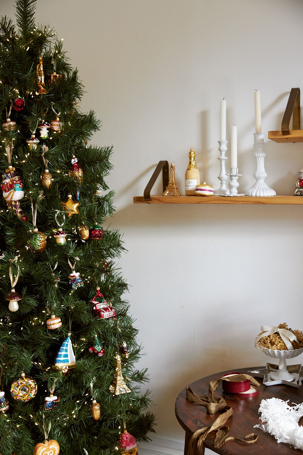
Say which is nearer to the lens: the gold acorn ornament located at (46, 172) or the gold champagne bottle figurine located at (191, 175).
gold acorn ornament
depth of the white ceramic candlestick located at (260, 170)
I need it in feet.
6.3
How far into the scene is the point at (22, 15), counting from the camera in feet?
5.6
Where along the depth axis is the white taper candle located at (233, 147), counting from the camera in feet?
6.3
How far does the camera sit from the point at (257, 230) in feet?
6.6
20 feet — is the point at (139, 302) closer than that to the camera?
Yep.
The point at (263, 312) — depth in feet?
6.7
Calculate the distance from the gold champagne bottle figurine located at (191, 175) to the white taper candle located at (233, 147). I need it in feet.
0.6
